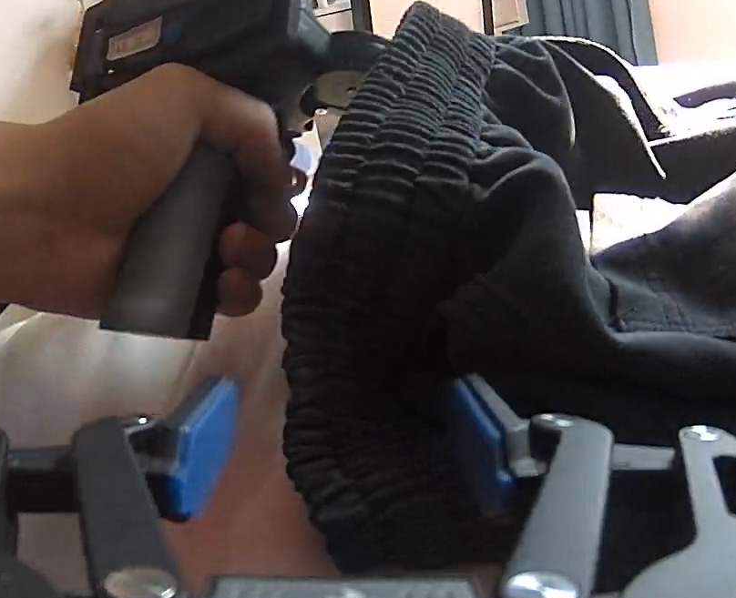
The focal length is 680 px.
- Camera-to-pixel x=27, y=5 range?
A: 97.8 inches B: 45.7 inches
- B: 45.7 inches
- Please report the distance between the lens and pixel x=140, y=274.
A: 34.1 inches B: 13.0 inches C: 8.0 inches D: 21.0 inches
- C: 8.0 inches
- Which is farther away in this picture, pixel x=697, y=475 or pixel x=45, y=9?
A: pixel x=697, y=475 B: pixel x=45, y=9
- B: pixel x=45, y=9
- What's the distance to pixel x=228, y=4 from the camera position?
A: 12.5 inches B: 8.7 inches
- B: 8.7 inches
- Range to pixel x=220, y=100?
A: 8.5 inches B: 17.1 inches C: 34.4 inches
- A: 8.5 inches
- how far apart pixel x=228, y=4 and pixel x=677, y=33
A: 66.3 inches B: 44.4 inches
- A: 66.3 inches
